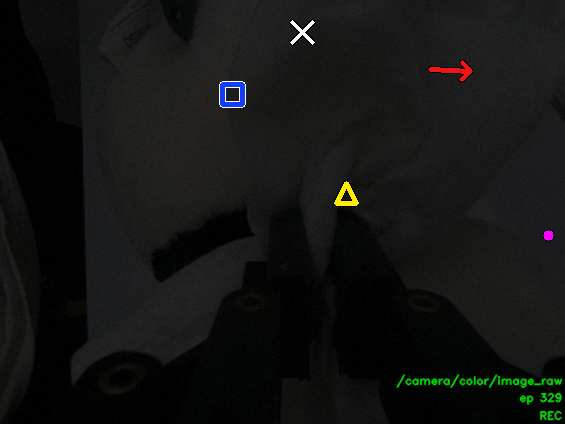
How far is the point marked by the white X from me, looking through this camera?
About 3.2 inches
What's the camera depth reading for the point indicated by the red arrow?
About 3.3 inches
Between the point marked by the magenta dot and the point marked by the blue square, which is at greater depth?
The point marked by the magenta dot
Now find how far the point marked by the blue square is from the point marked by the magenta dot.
About 9.1 inches
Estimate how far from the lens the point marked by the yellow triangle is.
About 4.2 inches
